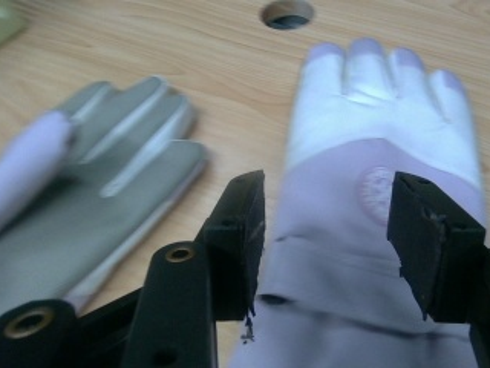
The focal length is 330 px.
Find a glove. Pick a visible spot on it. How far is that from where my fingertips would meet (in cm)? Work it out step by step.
Where the fingertips would meet: at (321, 209), depth: about 11.2 cm
Glove: at (124, 164), depth: about 19.3 cm
Ahead = object depth - fingertip depth = 19.3 - 11.2 = 8.1 cm
Right of the fingertips: about -10.8 cm
Down from the fingertips: about -2.0 cm
Total distance = sqrt(ahead^2 + right^2 + down^2) = sqrt(8.1^2 + (-10.8)^2 + (-2.0)^2) = 13.6 cm
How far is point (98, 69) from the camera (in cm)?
27.2
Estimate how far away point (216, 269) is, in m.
0.08
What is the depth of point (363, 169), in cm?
16.3
